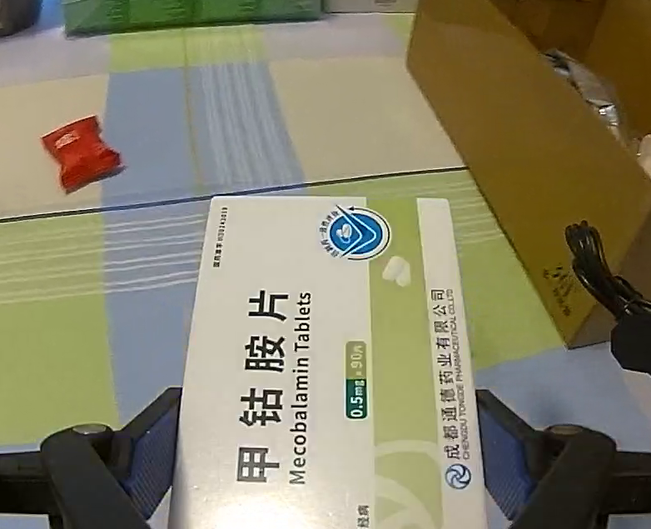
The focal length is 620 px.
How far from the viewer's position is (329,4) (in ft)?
2.074

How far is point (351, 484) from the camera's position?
12.8cm

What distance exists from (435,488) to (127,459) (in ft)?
0.212

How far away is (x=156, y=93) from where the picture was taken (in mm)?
501

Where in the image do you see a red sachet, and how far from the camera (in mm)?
[81, 151], 415 mm

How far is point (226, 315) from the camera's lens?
0.152 m

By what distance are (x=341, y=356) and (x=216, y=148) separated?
346 mm

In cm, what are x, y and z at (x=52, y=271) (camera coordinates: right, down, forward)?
(-17.1, 0.5, 36.4)

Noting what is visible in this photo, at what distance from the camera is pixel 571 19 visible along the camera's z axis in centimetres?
56.3

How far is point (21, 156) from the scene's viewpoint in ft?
1.415

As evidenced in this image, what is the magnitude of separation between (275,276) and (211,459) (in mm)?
50

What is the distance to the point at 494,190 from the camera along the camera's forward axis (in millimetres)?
440

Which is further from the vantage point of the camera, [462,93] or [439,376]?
[462,93]

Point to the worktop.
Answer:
(9, 352)

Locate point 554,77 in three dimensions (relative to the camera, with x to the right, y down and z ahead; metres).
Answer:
(0.137, -0.111, 0.341)

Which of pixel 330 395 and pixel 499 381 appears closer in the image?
pixel 330 395

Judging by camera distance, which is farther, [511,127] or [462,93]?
[462,93]

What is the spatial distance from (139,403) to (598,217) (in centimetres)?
26.9

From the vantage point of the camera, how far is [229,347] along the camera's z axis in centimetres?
14.7
